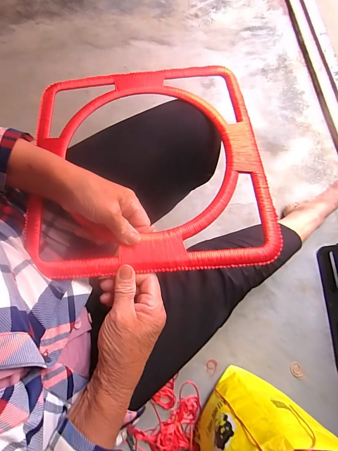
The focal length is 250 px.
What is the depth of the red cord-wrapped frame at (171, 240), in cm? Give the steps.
Endpoints: (24, 232), (281, 232)
Real size ≈ 38.1 cm
Size in the image = 281 - 24 = 257 px
Depth = focal length × real size / size in the image = 250 × 38.1 / 257 = 37.1 cm
